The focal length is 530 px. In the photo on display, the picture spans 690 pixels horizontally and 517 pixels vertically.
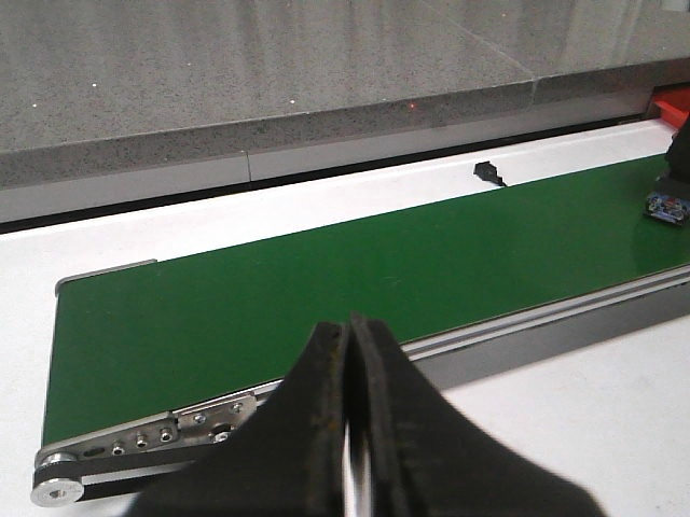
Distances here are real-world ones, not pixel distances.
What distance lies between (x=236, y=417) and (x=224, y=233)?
0.271 m

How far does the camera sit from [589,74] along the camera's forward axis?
69.1 cm

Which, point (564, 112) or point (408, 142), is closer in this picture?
point (408, 142)

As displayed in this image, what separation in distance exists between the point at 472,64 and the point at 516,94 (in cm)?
8.0

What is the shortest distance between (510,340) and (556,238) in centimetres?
10.8

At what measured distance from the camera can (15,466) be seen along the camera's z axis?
1.264 ft

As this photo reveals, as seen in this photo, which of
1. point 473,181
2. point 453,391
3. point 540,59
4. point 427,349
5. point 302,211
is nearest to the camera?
point 427,349

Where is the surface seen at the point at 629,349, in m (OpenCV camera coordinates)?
(0.244, 0.099, 0.459)

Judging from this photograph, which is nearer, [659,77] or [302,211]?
[302,211]

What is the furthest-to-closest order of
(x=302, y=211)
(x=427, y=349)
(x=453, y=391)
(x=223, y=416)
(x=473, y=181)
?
(x=473, y=181) → (x=302, y=211) → (x=453, y=391) → (x=427, y=349) → (x=223, y=416)

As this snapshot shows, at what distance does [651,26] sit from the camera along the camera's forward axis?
82.4 cm

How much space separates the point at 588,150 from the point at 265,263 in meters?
0.498

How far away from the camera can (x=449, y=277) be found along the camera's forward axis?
433 mm

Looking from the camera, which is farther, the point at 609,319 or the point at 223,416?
the point at 609,319

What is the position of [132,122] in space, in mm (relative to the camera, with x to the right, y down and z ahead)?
(-237, -125, 589)

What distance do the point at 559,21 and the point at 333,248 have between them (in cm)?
63.0

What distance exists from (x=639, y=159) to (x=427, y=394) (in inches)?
22.52

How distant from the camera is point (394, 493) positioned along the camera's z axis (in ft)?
0.210

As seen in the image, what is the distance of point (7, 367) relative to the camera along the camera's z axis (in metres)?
0.454

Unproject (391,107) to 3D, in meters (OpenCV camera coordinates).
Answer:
(0.055, -0.153, 0.634)

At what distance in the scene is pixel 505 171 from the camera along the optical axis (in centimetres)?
68.0

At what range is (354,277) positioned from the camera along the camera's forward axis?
43.6 centimetres

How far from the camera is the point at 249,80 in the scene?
681mm
